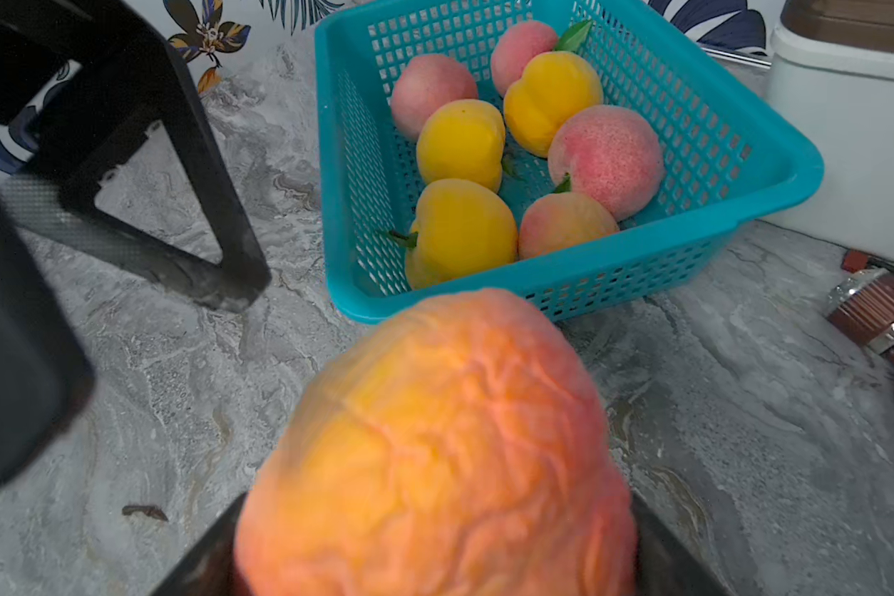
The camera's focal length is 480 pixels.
Checking: how far is the green leaf at [577, 35] from my camera right now?
=> 41.6cm
Checking: how far is the basket at [743, 169] from my camera right now?
=> 28.1cm
Checking: how far is the orange-pink peach at [605, 147] from my camera right now?
=> 32.5cm
Checking: how far is the orange-yellow peach at [434, 549] from my camera right now?
=> 7.1cm
right of the claw: the orange-pink peach at [605, 147]? Yes or no?
=> Yes
how far is the basket at [743, 169] off the gripper centerline, left or right?
=> 17.6cm right
